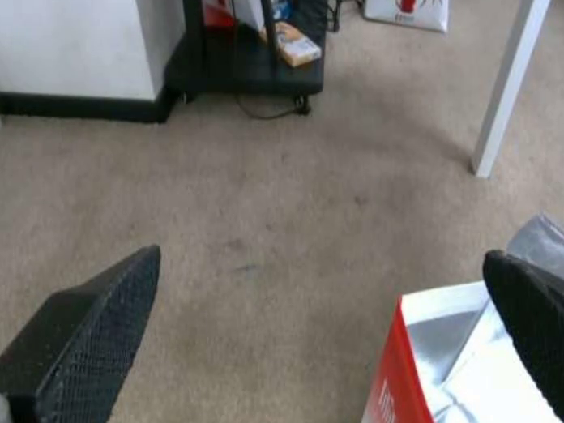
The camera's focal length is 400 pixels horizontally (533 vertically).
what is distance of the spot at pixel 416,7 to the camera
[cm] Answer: 139.7 cm.
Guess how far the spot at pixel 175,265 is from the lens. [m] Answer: 0.752 m.
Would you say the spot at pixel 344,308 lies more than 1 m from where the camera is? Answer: No.
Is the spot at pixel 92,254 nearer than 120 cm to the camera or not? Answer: Yes.
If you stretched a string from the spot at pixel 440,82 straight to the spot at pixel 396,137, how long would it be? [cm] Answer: 30.0 cm.
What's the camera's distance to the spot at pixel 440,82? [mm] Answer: 1197 mm.
